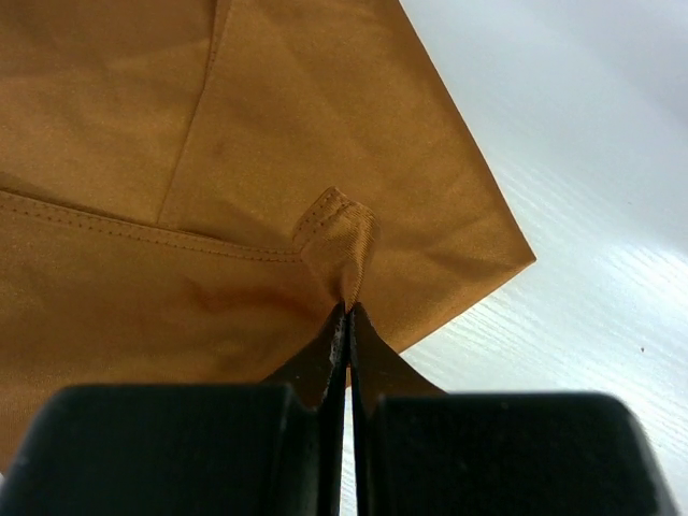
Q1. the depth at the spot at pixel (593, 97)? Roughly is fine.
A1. Looks like 22cm.

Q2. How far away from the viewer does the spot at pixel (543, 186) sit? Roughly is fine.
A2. Looks like 21cm.

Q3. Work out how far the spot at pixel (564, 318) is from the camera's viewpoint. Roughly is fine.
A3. Roughly 22cm from the viewpoint.

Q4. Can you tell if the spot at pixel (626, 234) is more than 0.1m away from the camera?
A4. yes

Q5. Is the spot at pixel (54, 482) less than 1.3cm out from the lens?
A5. no

